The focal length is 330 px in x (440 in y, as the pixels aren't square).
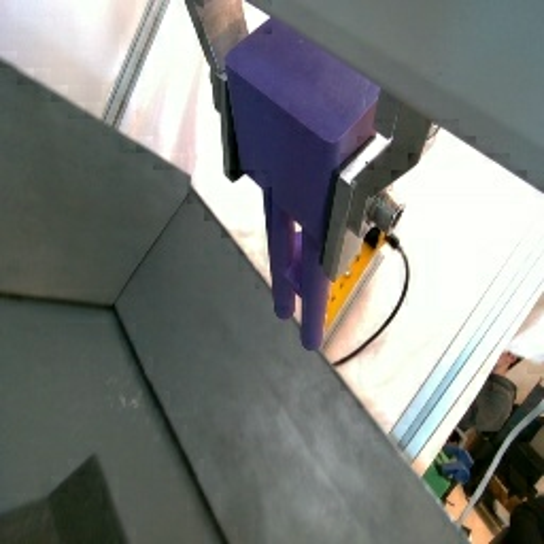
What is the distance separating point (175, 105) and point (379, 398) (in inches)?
26.71

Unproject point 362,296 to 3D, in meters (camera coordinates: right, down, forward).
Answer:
(0.157, 0.027, 0.541)

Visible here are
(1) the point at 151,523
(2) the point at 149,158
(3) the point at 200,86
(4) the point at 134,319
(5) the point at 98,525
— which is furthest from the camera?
(3) the point at 200,86

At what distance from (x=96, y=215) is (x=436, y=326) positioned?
501 mm

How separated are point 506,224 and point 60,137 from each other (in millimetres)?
605

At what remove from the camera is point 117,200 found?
0.503m

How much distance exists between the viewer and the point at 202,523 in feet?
1.159

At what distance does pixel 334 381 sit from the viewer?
44.3cm

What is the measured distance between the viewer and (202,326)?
1.567ft

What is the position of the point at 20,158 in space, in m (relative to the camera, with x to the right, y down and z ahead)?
(-0.296, -0.105, 0.397)

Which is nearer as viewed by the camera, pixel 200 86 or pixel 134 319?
pixel 134 319

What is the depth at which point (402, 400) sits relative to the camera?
48.3cm

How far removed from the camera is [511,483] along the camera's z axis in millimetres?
2762

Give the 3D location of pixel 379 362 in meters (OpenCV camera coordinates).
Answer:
(0.175, 0.102, 0.511)

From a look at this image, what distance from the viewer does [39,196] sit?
412mm

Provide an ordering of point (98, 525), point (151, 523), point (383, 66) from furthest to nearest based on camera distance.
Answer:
point (151, 523)
point (98, 525)
point (383, 66)

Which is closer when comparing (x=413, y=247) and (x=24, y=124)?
(x=24, y=124)

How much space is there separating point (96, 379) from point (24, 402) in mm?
82

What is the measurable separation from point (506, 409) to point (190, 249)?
88.44 inches

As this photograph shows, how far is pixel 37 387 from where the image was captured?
1.099 ft

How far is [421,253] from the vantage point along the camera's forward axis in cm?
49.9

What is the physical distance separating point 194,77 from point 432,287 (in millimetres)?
633
